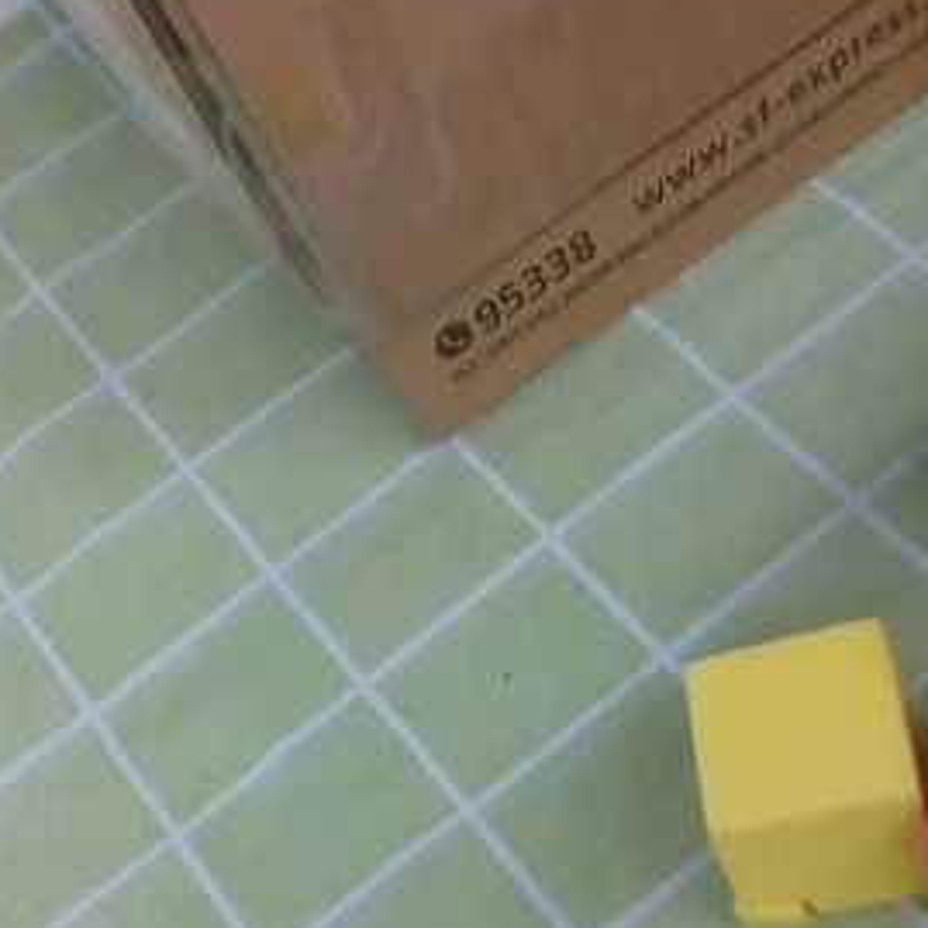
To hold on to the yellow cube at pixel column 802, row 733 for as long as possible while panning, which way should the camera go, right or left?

right

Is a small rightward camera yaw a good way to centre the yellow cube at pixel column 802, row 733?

yes

